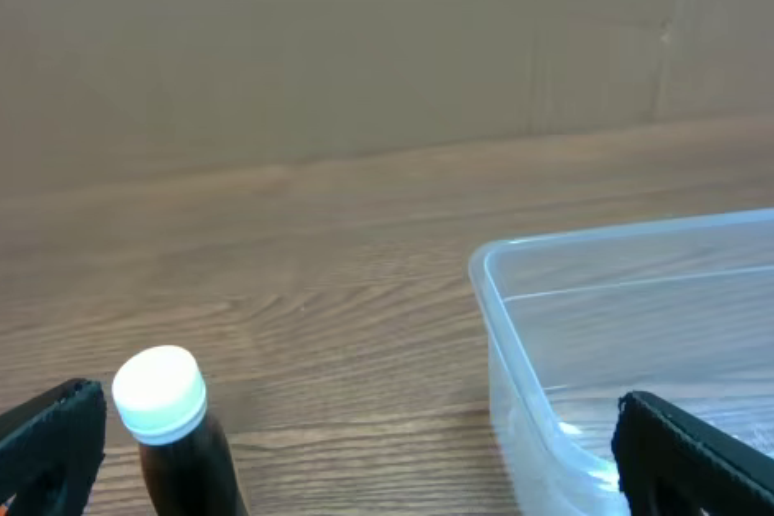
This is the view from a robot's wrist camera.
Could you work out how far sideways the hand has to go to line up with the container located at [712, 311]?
About 189 millimetres to the right, I think.

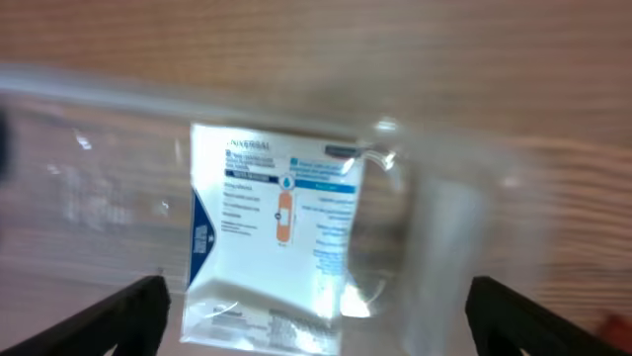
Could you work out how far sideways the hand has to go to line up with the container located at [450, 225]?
About 82 millimetres to the right, I think.

